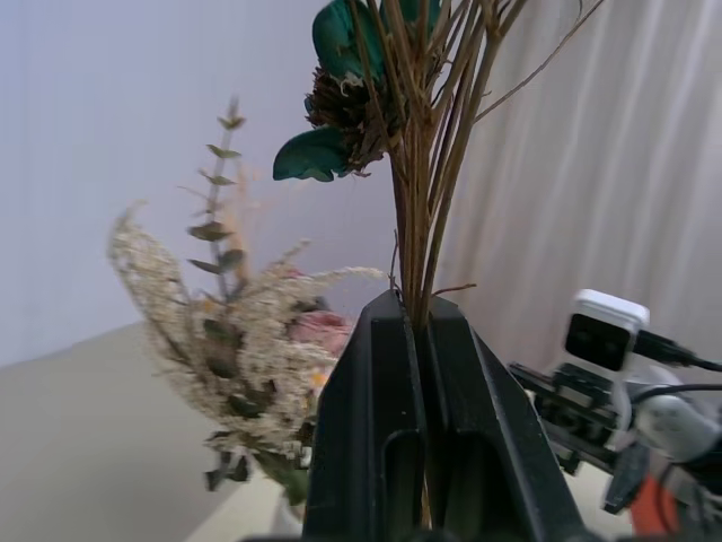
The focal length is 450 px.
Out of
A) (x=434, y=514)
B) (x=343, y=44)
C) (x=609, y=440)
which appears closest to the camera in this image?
(x=434, y=514)

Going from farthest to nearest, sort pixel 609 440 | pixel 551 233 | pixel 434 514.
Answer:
pixel 551 233
pixel 609 440
pixel 434 514

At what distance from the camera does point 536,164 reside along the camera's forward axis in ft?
4.266

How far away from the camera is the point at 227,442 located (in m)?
0.257

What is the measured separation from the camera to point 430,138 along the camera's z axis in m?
0.079

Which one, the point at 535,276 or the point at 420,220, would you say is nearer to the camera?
the point at 420,220

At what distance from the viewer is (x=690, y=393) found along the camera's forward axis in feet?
1.202

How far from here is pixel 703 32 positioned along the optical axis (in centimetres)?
105.6

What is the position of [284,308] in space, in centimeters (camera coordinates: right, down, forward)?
(-4.0, 1.8, 23.4)

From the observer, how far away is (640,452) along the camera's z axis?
257 mm

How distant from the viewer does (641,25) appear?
3.658ft

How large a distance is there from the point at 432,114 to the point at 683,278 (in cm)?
138.4

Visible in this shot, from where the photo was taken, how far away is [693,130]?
111.1 centimetres

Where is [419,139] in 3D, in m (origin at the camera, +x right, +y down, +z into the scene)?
(0.010, -0.024, 0.079)

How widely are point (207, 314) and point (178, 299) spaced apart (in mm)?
19

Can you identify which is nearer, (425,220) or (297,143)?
(425,220)

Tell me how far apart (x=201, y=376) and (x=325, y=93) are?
0.599ft

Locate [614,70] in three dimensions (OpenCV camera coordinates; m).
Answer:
(0.673, -0.542, 1.165)

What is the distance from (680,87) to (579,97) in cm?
23.1

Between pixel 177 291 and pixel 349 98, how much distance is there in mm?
179

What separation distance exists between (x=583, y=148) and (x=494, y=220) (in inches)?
12.64

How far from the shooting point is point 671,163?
114.6 centimetres

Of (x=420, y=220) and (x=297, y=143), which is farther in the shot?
(x=297, y=143)
